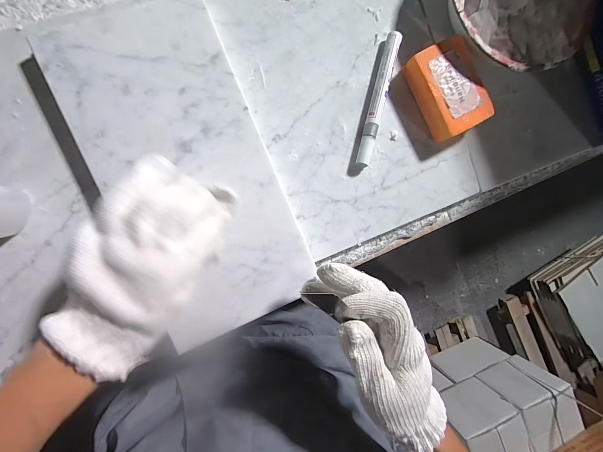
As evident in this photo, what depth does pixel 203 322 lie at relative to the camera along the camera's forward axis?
0.266 m

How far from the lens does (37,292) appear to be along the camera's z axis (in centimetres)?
26.3

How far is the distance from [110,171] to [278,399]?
11.08 inches

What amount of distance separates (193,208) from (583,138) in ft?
1.589

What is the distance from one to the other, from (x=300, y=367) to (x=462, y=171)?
30.4cm

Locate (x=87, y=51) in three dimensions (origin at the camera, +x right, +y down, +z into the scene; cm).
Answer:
(-18.7, -15.2, 24.8)

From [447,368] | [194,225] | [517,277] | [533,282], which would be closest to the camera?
[194,225]

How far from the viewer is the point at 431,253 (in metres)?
1.224

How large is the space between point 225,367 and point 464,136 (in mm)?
400

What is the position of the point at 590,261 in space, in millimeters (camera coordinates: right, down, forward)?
(1133, 139, 1116)

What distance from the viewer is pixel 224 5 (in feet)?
0.937

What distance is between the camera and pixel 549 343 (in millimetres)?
1198

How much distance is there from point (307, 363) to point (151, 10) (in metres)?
0.404

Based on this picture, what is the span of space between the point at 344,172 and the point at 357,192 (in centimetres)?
2.6

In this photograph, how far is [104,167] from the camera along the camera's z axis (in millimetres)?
250

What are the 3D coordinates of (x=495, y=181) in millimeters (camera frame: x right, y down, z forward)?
(233, -54, 342)

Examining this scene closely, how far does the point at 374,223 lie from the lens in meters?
0.315

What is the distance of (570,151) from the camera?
0.365m

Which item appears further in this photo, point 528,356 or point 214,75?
point 528,356

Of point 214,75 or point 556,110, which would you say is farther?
point 556,110

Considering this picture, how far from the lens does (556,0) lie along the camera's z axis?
0.293 metres

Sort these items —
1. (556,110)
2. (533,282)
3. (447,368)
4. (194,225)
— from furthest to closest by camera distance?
(533,282) → (447,368) → (556,110) → (194,225)
